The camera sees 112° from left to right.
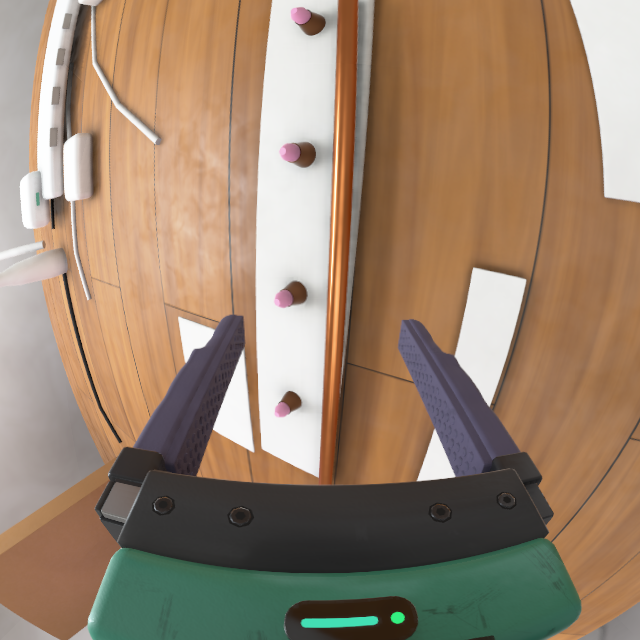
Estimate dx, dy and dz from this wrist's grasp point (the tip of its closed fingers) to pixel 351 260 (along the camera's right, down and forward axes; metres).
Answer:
(0.023, -0.053, 0.087)

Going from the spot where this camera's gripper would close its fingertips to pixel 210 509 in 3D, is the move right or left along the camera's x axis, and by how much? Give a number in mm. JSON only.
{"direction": "left", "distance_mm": 22}

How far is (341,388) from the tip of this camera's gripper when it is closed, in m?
0.160

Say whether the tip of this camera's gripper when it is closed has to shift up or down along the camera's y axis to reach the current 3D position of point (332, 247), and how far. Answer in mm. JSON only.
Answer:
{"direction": "up", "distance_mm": 60}

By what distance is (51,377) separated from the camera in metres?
1.265

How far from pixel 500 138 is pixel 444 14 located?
0.109 meters

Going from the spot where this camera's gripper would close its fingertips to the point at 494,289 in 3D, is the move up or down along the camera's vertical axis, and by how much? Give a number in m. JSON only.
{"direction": "up", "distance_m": 0.028}

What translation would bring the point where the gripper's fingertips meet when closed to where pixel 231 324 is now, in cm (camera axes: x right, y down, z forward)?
(-4.3, -0.4, -1.7)

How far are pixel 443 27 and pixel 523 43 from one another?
0.060 metres

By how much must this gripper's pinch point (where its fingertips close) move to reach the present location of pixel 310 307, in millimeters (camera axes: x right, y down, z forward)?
(-10, -17, 120)

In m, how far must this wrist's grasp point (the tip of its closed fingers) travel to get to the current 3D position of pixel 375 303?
0.111

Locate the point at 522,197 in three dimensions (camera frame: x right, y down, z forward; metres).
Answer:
(0.138, -0.084, 0.183)

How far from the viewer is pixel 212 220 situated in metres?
0.328

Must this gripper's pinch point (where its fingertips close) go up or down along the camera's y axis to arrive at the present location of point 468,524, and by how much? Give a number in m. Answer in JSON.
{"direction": "down", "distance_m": 0.032}

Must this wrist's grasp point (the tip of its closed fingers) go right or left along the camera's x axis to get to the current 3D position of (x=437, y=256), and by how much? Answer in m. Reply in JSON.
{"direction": "right", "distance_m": 0.086}

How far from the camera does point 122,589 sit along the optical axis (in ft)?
0.104

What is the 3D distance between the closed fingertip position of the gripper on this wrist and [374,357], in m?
0.129

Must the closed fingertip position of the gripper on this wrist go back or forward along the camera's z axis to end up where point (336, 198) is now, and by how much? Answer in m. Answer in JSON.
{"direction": "forward", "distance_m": 0.057}

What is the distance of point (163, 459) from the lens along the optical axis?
72mm

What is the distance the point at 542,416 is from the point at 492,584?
9.71 inches
